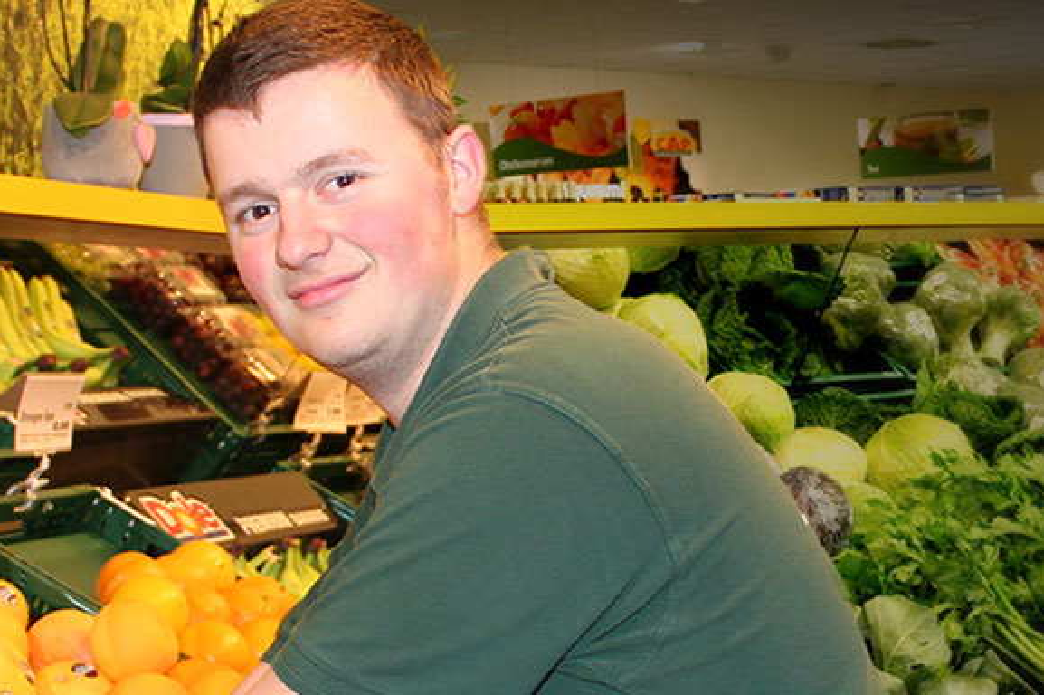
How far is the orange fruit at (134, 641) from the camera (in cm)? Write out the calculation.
Edge pixels: (89, 640), (178, 641)
Real span ≈ 15.1 cm
Span in the image = √((178 − 89)² + (641 − 640)²) = 89 px
Focal length ≈ 1670 px
Distance from the camera = focal length × real span ÷ span in the image = 1670 × 15.1 ÷ 89 = 283.3 cm
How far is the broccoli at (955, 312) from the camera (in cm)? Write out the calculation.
Edge pixels: (952, 261), (952, 351)
Real span ≈ 22.3 cm
Span in the image = 351 − 261 = 90 px
Distance from the camera = focal length × real span ÷ span in the image = 1670 × 22.3 ÷ 90 = 413.8 cm
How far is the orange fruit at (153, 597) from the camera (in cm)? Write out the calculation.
Edge pixels: (115, 589), (190, 619)
Real span ≈ 14.6 cm
Span in the image = √((190 − 115)² + (619 − 589)²) = 81 px
Distance from the camera = focal length × real span ÷ span in the image = 1670 × 14.6 ÷ 81 = 301.0 cm
